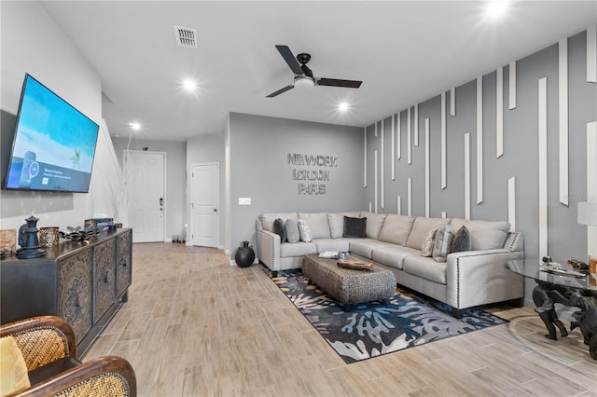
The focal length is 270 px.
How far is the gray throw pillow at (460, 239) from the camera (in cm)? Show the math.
Edge pixels: (462, 225), (462, 251)
Physical size ≈ 29.2 cm
Apparent size = 251 - 225 = 26 px
Distance = focal length · physical size / apparent size = 270 · 29.2 / 26 = 303.2 cm
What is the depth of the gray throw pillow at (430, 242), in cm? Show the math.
Edge pixels: (432, 228), (426, 257)
Physical size ≈ 36.9 cm
Apparent size = √((432 - 426)² + (257 - 228)²) = 30 px
Distance = focal length · physical size / apparent size = 270 · 36.9 / 30 = 332.1 cm
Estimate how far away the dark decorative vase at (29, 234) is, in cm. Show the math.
Edge pixels: (31, 215), (31, 258)
Physical size ≈ 26.2 cm
Apparent size = 258 - 215 = 43 px
Distance = focal length · physical size / apparent size = 270 · 26.2 / 43 = 164.5 cm
